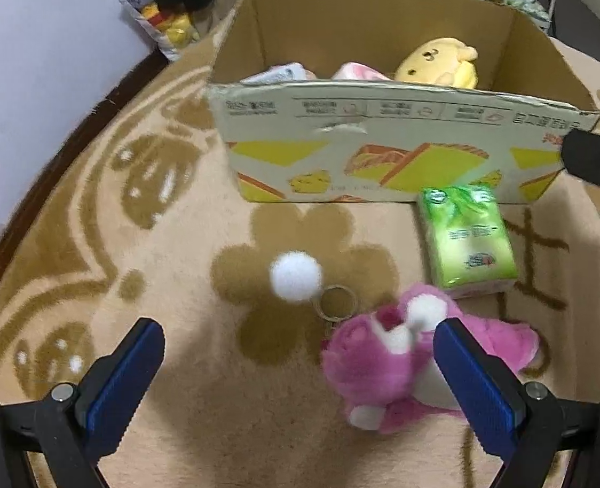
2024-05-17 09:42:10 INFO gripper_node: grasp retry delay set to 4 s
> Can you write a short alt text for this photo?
A robot gripper hovers over a plush toy on a soft patterned blanket, with a packet and an open box of items nearby.
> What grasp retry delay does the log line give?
The log line gives a grasp retry delay of 4 s.
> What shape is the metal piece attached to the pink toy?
It is a round ring.
> Which of the cardboard box near column 389, row 156 and the point at column 104, row 78 is the camera farther from? Tell me briefly.
Looks like the point at column 104, row 78.
> Estimate the distance between the camera and the point at column 338, row 345. Tell me briefly.
Looks like 14.9 cm.
> Camera-to-point near column 389, row 359 range? Answer in a sentence.
It's roughly 13.5 cm from the lens.
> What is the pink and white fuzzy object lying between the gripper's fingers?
A plush toy keychain
